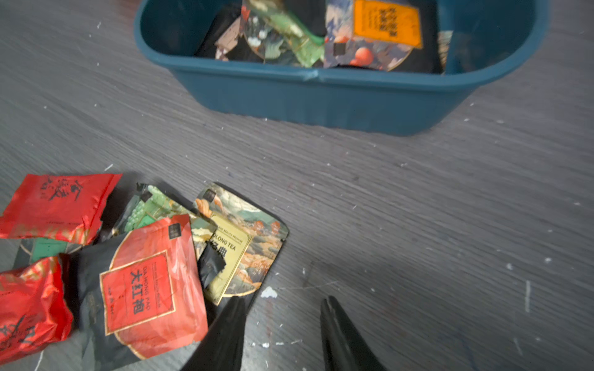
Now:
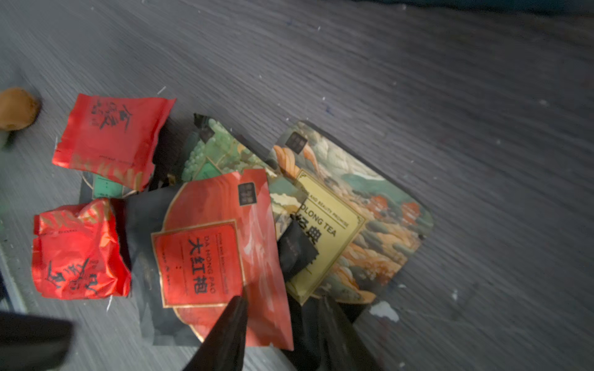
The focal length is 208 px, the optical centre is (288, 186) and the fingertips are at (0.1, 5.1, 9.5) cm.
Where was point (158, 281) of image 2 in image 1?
[102, 313]
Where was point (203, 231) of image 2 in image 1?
[142, 263]
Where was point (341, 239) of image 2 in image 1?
[239, 251]
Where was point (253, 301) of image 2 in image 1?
[178, 307]
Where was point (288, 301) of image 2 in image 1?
[204, 302]
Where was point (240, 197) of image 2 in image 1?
[169, 234]
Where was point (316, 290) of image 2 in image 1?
[226, 291]
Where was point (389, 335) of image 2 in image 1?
[273, 308]
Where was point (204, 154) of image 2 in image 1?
[144, 210]
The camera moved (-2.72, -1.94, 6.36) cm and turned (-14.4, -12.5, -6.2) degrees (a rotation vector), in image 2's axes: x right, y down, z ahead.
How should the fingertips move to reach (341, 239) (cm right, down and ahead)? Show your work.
In image 1: (239, 251)
Lens distortion: small
Without the rotation = (239, 251) rotated by (14.4, 12.5, 6.2) degrees = (283, 193)
Disparity in x = 283 - 341 = -58 px
Pixels from centre = 283 - 288 = -5 px
Depth = (focal length * move right - pixels from centre * move ahead) / disparity = (208 * (-2.72) - (-5) * 6.36) / (-58) = (-565.76 - (-31.8)) / (-58) = -533.96 / (-58) = 9.2 cm
Right of the camera: about 2.4 cm
Down from the camera: about 2.2 cm
Offset = (right, down, depth) - fingertips = (2.4, 2.2, 9.2) - (0.1, 5.1, 9.5) = (2.3, -2.9, -0.3) cm
Between the fingers? no
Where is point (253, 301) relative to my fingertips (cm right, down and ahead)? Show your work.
In image 1: (178, 307)
Lens distortion: small
Without the rotation = (178, 307) rotated by (14.4, 12.5, 6.2) degrees = (231, 230)
Disparity in y = 230 - 301 = -71 px
Pixels from centre = 230 - 186 = 44 px
Depth = (focal length * move down - pixels from centre * move ahead) / disparity = (208 * (-1.94) - 44 * 6.36) / (-71) = (-403.52 - 279.84) / (-71) = -683.36 / (-71) = 9.6 cm
Right of the camera: about -1.6 cm
Down from the camera: about 4.9 cm
Offset = (right, down, depth) - fingertips = (-1.6, 4.9, 9.6) - (0.1, 5.1, 9.5) = (-1.7, -0.2, 0.1) cm
Between the fingers? yes
